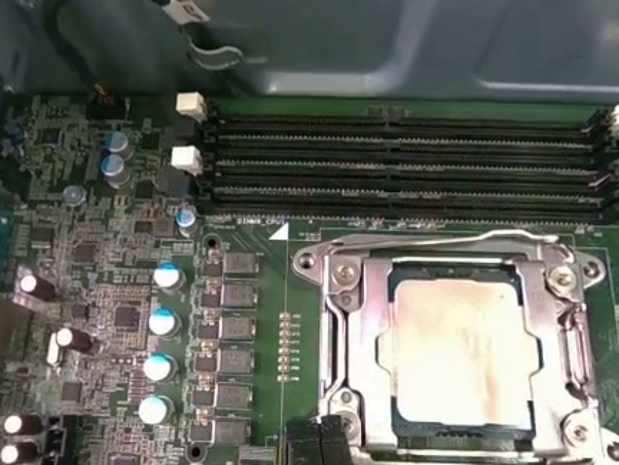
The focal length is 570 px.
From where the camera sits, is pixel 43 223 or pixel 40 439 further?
pixel 43 223

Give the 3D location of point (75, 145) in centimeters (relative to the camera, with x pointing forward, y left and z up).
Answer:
(20.1, 8.5, 3.1)

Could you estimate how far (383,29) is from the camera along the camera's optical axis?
0.18 meters

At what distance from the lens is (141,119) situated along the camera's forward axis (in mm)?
205

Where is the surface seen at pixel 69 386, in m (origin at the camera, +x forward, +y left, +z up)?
(0.175, 0.075, -0.048)

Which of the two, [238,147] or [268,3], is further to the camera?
[238,147]

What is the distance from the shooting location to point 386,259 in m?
0.18

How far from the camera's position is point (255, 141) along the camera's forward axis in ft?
0.66

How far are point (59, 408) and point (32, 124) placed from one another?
0.10 m

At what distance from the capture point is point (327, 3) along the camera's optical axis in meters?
0.17

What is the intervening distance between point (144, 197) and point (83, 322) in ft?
0.15

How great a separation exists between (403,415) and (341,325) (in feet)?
0.10

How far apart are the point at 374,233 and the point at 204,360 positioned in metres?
0.07

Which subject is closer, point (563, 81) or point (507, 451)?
point (507, 451)

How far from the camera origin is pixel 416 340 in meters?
0.18

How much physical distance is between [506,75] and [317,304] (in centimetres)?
10.3

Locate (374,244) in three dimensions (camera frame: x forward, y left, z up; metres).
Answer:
(0.189, -0.021, -0.004)

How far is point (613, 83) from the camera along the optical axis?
0.20 metres

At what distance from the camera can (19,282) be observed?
184mm

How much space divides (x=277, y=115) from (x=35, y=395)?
12.3cm

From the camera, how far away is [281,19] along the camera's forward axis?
0.18 meters
